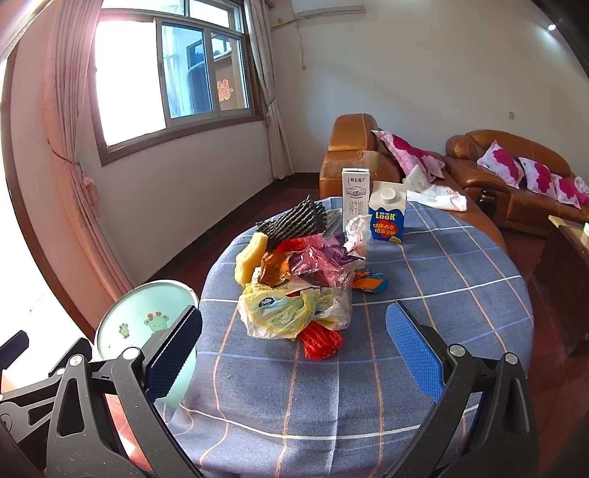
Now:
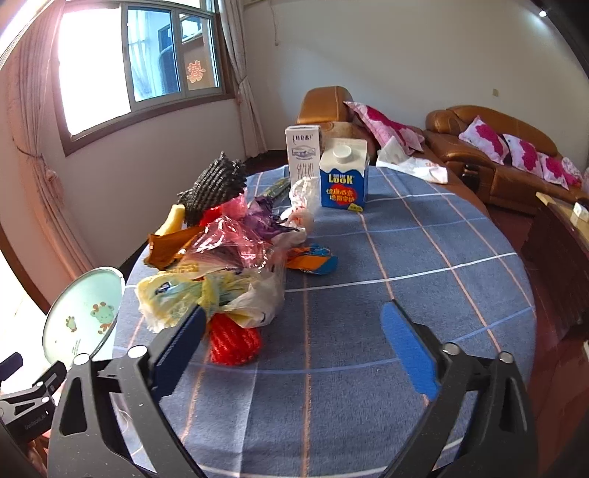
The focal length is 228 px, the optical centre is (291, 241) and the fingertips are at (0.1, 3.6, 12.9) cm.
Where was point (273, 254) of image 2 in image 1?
[347, 277]
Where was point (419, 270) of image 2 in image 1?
[445, 289]
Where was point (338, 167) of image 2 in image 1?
[384, 206]
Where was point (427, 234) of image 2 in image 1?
[451, 262]
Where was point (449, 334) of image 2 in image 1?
[468, 335]
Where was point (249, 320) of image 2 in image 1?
[335, 324]
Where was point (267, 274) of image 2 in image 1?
[340, 291]
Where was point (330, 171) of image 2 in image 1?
[377, 209]
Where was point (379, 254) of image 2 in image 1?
[416, 277]
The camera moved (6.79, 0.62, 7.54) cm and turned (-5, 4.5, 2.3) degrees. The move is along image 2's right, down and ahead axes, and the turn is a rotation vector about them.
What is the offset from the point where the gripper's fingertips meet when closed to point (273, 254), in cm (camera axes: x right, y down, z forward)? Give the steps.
Match in image 1: (347, 277)
Lens distortion: small
Corrected for the turn = (347, 277) rotated by (5, -4.5, -2.3) degrees = (329, 255)
Disparity in x = 329 - 273 = 56 px
Pixels from centre = 329 - 291 = 38 px
Depth = (focal length · move right - pixels from centre · move ahead) / disparity = (228 · 6.79 - 38 · 7.54) / 56 = (1548.12 - 286.52) / 56 = 1261.6 / 56 = 22.5 cm
Right of the camera = (x - centre x) · depth / focal length = (273 - 291) · 22.5 / 228 = -1.8 cm
Down from the camera = (y - centre y) · depth / focal length = (254 - 241) · 22.5 / 228 = 1.3 cm
From the fingertips = (right, down, depth) - fingertips = (-1.8, 1.3, 22.5) - (0.1, 3.6, 12.9) = (-1.9, -2.3, 9.6) cm
If I closed now, would that point be between the fingertips? no
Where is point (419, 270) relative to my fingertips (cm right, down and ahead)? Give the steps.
Match in image 1: (445, 289)
Lens distortion: too large to triangulate
Depth ≈ 23.4 cm
Right of the camera ≈ 14.9 cm
Down from the camera ≈ 3.4 cm
From the fingertips = (right, down, depth) - fingertips = (14.9, 3.4, 23.4) - (0.1, 3.6, 12.9) = (14.8, -0.2, 10.5) cm
If I closed now, would that point be between the fingertips? no
